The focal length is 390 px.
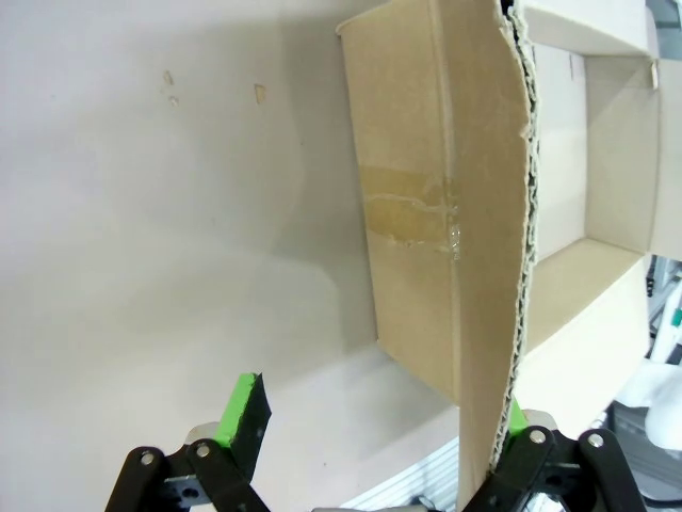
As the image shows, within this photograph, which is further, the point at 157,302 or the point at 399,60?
the point at 157,302

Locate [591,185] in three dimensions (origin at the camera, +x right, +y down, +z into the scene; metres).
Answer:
(0.324, -0.099, 0.420)

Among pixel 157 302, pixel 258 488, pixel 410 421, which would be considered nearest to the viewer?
pixel 157 302

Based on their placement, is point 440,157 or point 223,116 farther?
point 223,116

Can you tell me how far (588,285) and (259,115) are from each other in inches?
13.59

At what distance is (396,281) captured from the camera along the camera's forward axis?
0.857ft

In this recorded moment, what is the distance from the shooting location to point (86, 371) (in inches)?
8.39

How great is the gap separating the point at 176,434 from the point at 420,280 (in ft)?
0.700

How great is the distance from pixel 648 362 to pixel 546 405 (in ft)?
1.795

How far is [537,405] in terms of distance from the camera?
0.921ft

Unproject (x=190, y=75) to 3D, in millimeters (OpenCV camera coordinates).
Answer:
(-89, -110, 198)

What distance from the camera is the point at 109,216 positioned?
19.9 cm

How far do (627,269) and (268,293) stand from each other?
0.383 meters

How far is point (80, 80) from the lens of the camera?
16.7cm

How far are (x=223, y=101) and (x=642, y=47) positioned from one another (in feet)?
1.362

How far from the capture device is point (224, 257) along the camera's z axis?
0.242m

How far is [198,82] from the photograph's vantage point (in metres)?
0.202

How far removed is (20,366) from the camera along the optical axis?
0.188 metres

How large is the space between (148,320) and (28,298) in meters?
0.084

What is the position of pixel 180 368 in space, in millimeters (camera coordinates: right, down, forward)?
(-111, 74, 246)

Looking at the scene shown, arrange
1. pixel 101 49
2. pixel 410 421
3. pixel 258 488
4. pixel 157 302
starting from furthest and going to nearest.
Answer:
pixel 410 421 > pixel 258 488 > pixel 157 302 > pixel 101 49

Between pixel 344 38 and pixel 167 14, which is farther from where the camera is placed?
pixel 344 38

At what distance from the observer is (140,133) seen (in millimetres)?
195
